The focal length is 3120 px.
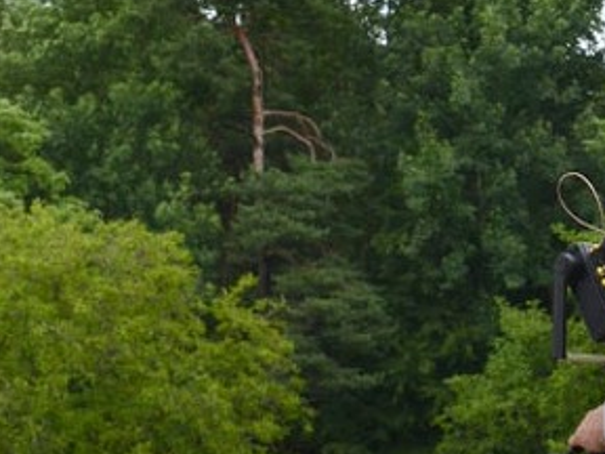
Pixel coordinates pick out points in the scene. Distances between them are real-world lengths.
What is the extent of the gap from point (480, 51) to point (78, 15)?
11.4 meters

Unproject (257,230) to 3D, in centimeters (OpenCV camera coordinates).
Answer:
(-101, 7, 7072)

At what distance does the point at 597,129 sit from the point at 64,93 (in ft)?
45.6

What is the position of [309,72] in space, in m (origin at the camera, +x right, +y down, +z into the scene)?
(0.18, -3.65, 74.03)

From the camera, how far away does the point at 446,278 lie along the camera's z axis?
70.3 m

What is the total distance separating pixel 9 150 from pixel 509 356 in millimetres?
14128

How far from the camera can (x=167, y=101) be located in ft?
240

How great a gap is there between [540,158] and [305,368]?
7256 mm

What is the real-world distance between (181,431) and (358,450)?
20.3 feet

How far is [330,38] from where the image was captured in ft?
244

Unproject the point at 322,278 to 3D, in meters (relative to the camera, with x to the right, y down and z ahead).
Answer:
(0.45, 1.15, 69.90)

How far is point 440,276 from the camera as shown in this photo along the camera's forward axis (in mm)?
70675

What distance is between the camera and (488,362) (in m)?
67.0

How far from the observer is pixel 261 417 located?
66.5m

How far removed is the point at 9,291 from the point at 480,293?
40.2 ft

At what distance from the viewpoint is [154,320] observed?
66.1m

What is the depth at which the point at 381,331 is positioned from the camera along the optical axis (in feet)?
228

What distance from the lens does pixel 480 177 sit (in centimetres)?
7167
